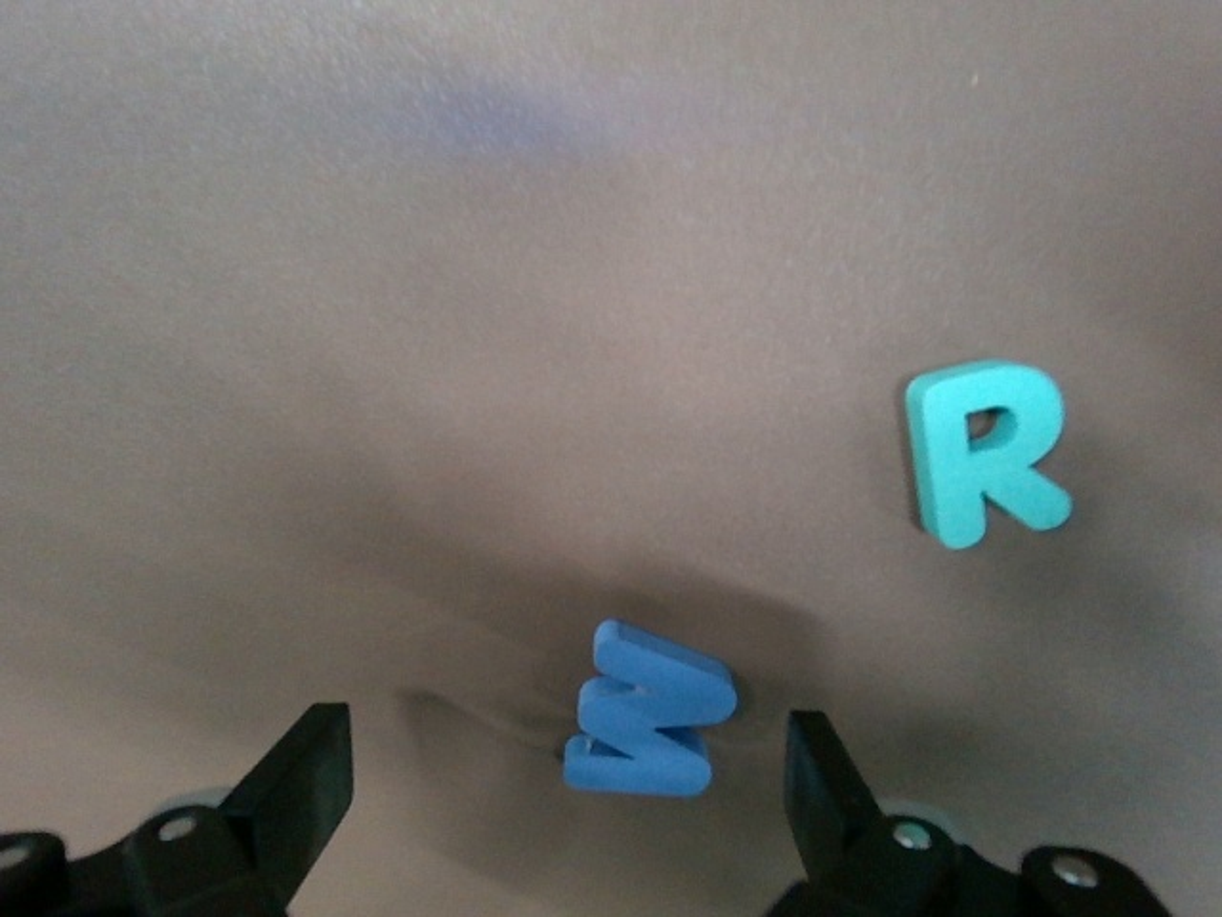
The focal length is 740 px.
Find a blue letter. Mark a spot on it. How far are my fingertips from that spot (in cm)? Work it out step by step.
Where the fingertips would meet: at (570, 746), depth ≈ 16.4 cm
Blue letter: at (961, 469), depth ≈ 13.7 cm
Ahead = object depth − fingertip depth = 13.7 − 16.4 = -2.7 cm
Right of the fingertips ≈ 7.4 cm
Down from the fingertips ≈ -6.2 cm
Distance = √(ahead² + right² + down²) = √((-2.7)² + 7.4² + (-6.2)²) = 10.0 cm
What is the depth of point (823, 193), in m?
0.130
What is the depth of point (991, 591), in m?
0.152
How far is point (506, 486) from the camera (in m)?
0.146
